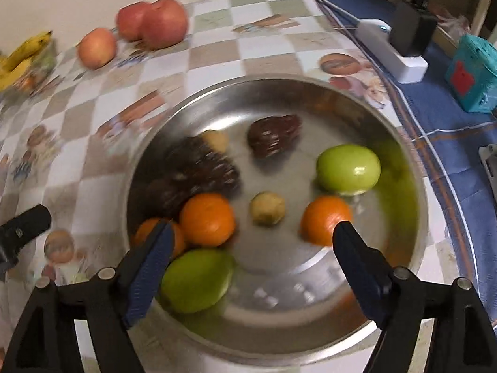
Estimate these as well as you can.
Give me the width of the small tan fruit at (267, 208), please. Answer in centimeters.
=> About 2.5 cm.
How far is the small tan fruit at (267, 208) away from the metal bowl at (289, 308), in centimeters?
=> About 7.5 cm.
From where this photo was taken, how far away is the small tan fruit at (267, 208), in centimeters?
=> About 16.8 cm.
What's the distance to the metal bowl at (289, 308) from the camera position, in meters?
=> About 0.147 m.
